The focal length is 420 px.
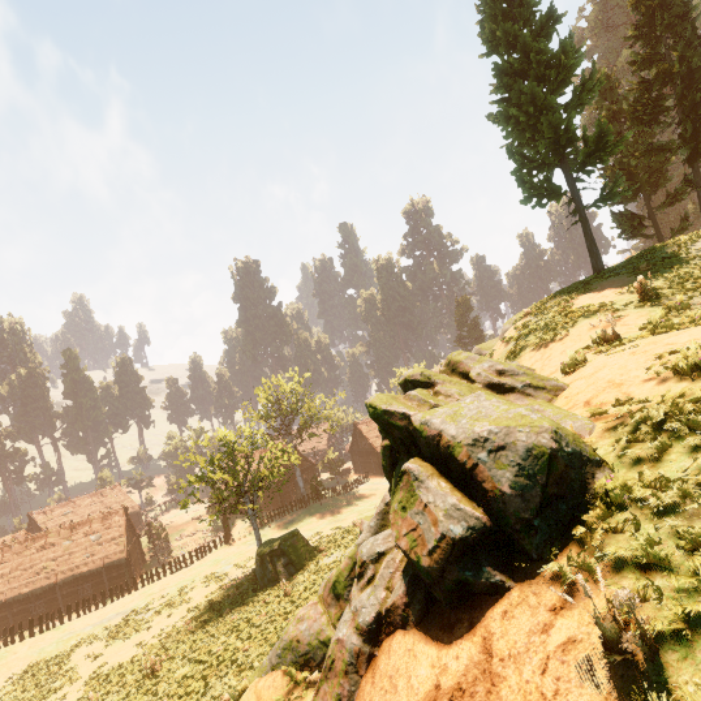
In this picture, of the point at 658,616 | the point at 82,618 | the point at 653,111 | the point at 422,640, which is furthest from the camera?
the point at 82,618

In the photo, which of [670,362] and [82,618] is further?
[82,618]

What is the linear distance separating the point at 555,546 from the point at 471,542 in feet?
2.93

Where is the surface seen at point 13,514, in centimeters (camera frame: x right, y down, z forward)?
(-6385, 3144, 7955)

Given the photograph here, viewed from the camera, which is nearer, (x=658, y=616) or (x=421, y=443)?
(x=658, y=616)

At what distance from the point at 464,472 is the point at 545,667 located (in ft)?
6.65

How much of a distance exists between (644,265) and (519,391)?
1135cm

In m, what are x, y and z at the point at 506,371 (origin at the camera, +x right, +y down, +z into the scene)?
(3.29, 0.49, 8.66)

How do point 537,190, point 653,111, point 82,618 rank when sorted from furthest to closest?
1. point 82,618
2. point 653,111
3. point 537,190

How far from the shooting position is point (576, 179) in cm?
1886

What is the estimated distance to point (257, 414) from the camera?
4640 centimetres

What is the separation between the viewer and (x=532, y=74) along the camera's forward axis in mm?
18569

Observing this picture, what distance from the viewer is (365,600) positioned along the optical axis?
606 cm

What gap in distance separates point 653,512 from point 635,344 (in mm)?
5637

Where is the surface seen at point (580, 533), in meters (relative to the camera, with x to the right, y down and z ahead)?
(2.48, 1.99, 4.30)

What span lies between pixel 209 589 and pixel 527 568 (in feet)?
105

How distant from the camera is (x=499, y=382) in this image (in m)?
8.51

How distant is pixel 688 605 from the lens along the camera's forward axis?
10.4ft

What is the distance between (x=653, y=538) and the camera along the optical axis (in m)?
3.73

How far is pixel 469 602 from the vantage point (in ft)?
15.3

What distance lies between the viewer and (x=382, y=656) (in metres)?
5.37

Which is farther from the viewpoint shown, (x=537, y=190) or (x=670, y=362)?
(x=537, y=190)

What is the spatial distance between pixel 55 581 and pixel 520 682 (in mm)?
50945
